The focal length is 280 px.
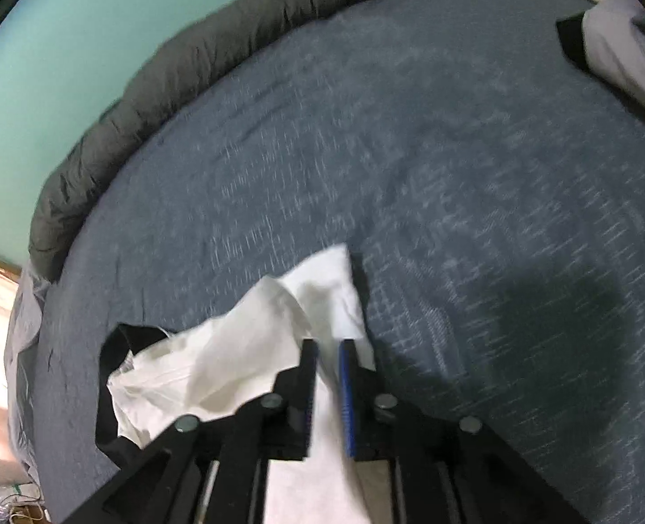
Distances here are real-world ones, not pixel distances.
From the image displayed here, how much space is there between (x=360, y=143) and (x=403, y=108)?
0.181ft

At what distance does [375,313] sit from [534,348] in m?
0.097

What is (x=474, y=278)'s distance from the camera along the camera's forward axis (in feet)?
0.456

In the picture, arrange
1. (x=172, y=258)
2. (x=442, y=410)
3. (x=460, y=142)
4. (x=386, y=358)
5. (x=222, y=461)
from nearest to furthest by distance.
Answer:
(x=222, y=461) → (x=442, y=410) → (x=386, y=358) → (x=460, y=142) → (x=172, y=258)

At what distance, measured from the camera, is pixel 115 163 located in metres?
0.622

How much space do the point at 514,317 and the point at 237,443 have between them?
14.3cm

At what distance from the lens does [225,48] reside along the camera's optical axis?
18.57 inches

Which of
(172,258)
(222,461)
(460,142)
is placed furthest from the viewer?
(172,258)

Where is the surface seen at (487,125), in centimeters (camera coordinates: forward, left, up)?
(16.8, -12.9, 10.9)

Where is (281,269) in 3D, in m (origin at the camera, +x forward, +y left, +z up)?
(0.199, 0.030, -0.005)

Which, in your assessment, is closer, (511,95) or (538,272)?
(538,272)

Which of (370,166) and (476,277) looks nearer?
(476,277)

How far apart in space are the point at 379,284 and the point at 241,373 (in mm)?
102

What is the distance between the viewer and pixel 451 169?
0.169 metres

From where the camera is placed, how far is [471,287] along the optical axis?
138mm

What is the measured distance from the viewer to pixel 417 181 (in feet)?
0.581

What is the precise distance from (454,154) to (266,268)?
165 mm

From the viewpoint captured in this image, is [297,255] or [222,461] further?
[297,255]

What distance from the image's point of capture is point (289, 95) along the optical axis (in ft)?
1.015

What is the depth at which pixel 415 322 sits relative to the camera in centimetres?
14.6

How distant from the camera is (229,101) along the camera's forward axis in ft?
1.326

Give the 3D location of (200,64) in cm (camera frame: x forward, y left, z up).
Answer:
(48.6, 29.4, 47.9)

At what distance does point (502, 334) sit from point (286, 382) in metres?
0.113
